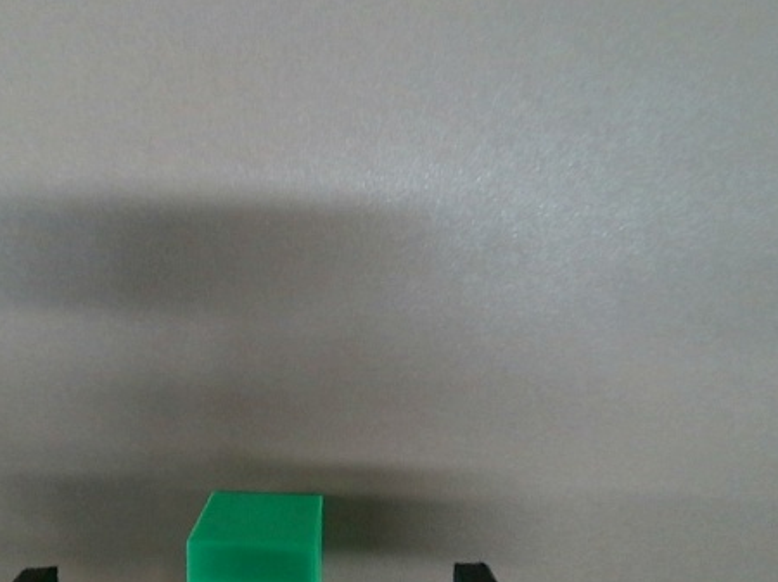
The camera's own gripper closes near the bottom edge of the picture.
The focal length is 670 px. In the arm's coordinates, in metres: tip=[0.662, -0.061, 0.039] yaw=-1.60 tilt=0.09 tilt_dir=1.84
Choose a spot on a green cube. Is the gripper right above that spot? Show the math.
Green cube: at (253, 546)
Spot straight below the gripper: (264, 551)
Error right in the picture ≈ -0.003 m
Error up in the picture ≈ 0.001 m
Picture right, in the arm's axes = (cos(yaw), sin(yaw)) = (cos(-1.60), sin(-1.60)) = (-0.029, -1.000)
Picture up, in the arm's axes = (-sin(yaw), cos(yaw)) = (1.000, -0.029)
Move = error right × picture right + error up × picture up = -0.003 × (-0.029, -1.000) + 0.001 × (1.000, -0.029) = (0.001, 0.003) m
Goal = tip + move = (0.662, -0.061) + (0.001, 0.003) = (0.663, -0.058) m
Length of the move = √(0.001² + 0.003²) = 0.003 m
Lined up (within 0.02 m)? 0.003 < 0.02, so yes
